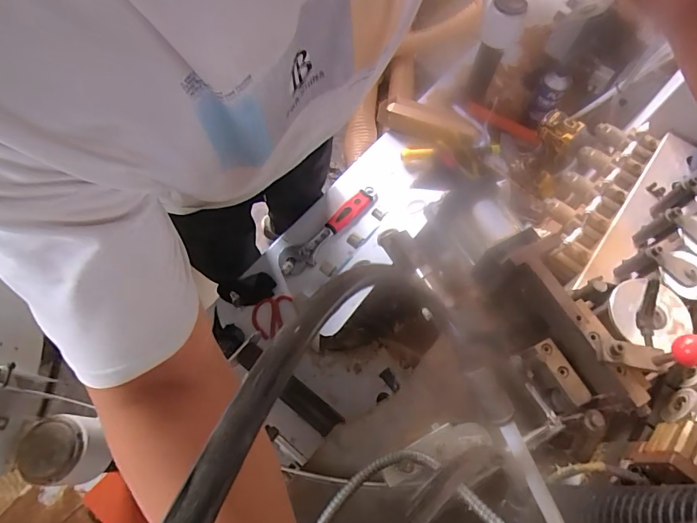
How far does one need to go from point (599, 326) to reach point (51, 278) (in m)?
0.502

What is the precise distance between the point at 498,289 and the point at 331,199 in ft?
1.781

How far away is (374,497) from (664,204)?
0.605 meters

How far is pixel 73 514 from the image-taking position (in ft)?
2.311

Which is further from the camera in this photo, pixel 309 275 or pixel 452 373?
pixel 309 275

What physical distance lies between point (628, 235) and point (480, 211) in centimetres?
25.7

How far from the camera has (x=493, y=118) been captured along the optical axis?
107.1 centimetres

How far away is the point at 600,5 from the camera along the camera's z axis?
1.103 metres

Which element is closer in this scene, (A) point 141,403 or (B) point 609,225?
(A) point 141,403

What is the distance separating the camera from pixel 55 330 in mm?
251

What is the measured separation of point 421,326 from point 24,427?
62.9cm

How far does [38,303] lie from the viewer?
0.233 metres

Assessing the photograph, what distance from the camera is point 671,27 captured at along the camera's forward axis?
0.328 meters

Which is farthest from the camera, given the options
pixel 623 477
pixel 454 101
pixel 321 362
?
pixel 454 101

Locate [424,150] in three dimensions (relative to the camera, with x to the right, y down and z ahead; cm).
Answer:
(17.8, -26.1, 99.7)

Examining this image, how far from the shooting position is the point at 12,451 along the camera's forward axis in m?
0.490

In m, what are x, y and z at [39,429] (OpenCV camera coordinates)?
(-0.361, 0.197, 0.497)

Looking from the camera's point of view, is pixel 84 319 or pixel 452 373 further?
pixel 452 373

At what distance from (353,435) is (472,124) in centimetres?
90.5

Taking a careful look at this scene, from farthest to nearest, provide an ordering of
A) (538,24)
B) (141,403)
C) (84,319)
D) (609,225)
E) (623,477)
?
(538,24), (609,225), (623,477), (141,403), (84,319)

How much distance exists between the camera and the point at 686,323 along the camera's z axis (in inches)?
20.37

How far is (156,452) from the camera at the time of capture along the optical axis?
28.7 cm

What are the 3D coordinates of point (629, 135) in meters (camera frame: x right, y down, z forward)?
(0.497, -0.223, 0.750)
